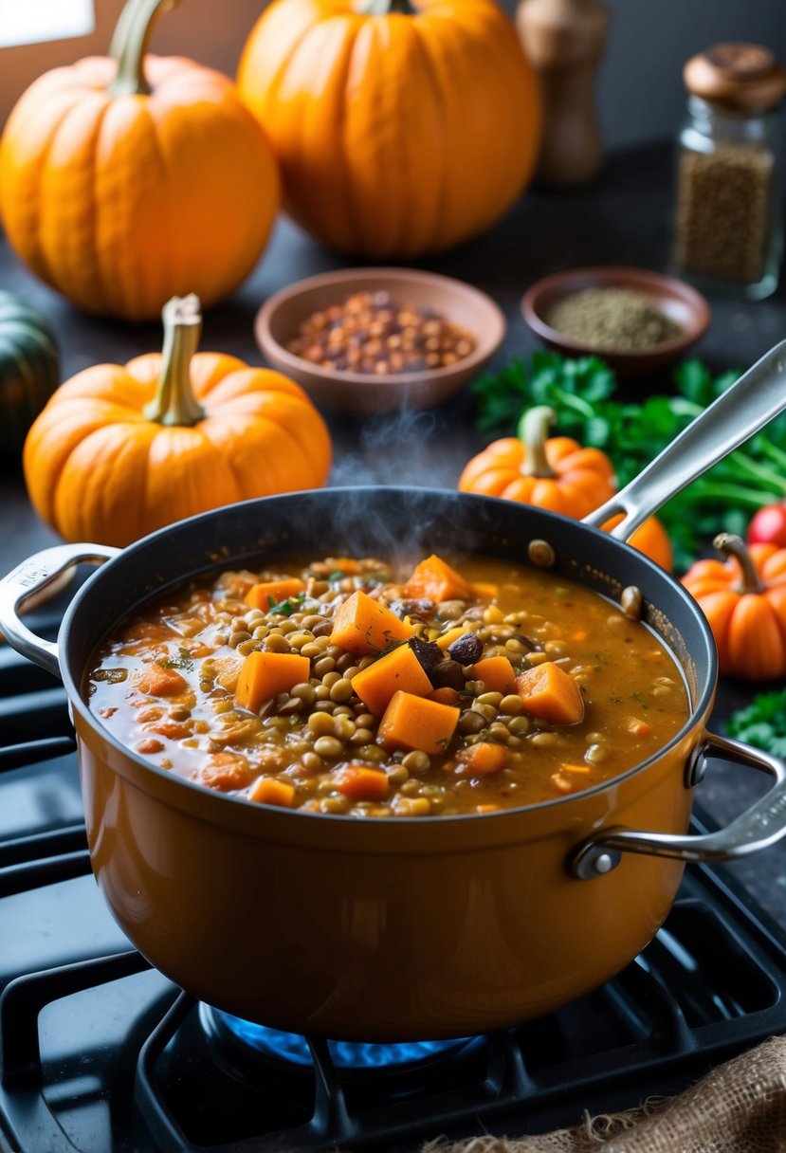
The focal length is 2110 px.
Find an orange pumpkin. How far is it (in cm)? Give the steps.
Position in the image: (169, 439)
Edges: (26, 469), (314, 407)
Size in the image = √((314 - 26)² + (469 - 407)²) = 295 px
Physical size ≈ 14.3 cm
Depth = focal length · physical size / size in the image = 2110 · 14.3 / 295 = 102.3 cm
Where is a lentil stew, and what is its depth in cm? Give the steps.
Position in the image: (390, 685)
Edges: (90, 681), (685, 689)
Size in the image = √((685 - 90)² + (689 - 681)²) = 595 px
Physical size ≈ 22.2 cm
Depth = focal length · physical size / size in the image = 2110 · 22.2 / 595 = 78.7 cm
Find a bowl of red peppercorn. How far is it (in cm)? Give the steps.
Position in the image: (379, 337)
Edges: (257, 337), (503, 335)
Size in the image = √((503 - 257)² + (337 - 335)²) = 246 px
Physical size ≈ 13.8 cm
Depth = focal length · physical size / size in the image = 2110 · 13.8 / 246 = 118.4 cm
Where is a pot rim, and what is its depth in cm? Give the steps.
Position in the image: (408, 821)
Edges: (63, 660), (717, 668)
Size in the image = √((717 - 63)² + (668 - 660)²) = 654 px
Physical size ≈ 22.1 cm
Depth = focal length · physical size / size in the image = 2110 · 22.1 / 654 = 71.3 cm
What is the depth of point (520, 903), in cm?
69.3
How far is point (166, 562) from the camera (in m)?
0.845
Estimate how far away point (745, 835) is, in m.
0.683
